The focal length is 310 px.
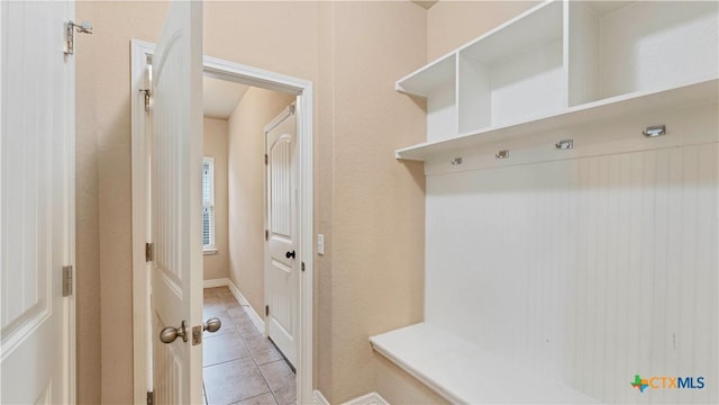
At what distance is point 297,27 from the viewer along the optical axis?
6.06ft

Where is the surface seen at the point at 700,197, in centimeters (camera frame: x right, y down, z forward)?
(119, -2, 107)

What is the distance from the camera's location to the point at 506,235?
1.65m

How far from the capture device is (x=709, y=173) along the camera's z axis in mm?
1044

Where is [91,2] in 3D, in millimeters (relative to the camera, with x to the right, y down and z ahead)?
(-1144, -851, 1305)

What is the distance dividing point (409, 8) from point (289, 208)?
1699mm

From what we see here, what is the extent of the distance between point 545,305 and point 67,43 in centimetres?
219

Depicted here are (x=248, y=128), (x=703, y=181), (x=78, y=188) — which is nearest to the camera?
(x=703, y=181)

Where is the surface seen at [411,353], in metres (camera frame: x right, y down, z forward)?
(0.29, 0.85, 1.72)

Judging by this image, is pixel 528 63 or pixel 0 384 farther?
pixel 528 63

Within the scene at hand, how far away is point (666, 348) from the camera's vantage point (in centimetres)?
113

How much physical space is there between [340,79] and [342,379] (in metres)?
1.77

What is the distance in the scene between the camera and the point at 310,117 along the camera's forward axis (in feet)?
6.16

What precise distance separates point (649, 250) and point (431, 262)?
112 cm

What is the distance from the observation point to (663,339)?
1.14 meters

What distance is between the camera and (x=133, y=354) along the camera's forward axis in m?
1.38

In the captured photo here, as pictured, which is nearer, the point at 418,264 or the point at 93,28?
the point at 93,28

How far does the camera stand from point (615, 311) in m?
1.27

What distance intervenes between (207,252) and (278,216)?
266cm

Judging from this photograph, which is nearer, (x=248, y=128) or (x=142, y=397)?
(x=142, y=397)

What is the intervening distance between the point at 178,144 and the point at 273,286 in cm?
212

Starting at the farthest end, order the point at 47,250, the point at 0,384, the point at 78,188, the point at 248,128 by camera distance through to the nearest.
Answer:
the point at 248,128 → the point at 78,188 → the point at 47,250 → the point at 0,384

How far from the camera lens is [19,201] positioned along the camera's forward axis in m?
0.72
